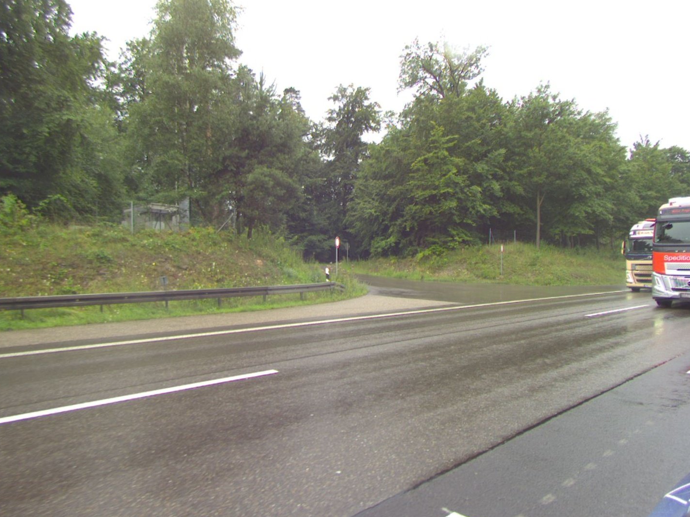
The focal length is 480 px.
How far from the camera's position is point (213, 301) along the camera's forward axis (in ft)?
52.0

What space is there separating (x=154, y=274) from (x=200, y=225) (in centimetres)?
381

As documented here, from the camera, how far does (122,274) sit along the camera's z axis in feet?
49.9

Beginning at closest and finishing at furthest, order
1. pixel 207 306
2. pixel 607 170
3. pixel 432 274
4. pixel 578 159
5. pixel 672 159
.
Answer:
1. pixel 207 306
2. pixel 432 274
3. pixel 578 159
4. pixel 607 170
5. pixel 672 159

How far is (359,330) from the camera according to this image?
412 inches

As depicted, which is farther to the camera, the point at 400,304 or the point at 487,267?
the point at 487,267

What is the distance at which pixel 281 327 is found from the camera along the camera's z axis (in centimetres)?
1086

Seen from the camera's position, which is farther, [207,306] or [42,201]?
[42,201]

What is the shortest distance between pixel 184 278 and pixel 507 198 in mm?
31978

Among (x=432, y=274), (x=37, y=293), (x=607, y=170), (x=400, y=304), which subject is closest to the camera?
(x=37, y=293)

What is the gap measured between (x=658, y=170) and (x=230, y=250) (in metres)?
57.7

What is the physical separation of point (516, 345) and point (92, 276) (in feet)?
40.6

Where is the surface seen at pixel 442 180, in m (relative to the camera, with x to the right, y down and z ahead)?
(7.40, -5.82, 37.79)

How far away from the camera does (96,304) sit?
1327 cm

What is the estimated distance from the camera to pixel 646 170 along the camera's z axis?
60.5 meters

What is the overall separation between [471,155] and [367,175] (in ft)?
43.0

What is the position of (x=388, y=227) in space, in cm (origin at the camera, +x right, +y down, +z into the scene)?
(393, -277, 4500)

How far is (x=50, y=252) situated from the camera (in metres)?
14.1

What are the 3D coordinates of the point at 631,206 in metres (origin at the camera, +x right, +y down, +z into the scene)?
(27.19, -4.76, 48.84)

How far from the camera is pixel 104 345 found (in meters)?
8.34

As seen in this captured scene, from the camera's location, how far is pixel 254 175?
1919 cm

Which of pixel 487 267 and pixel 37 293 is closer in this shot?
pixel 37 293

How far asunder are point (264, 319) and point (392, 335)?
4.31 meters
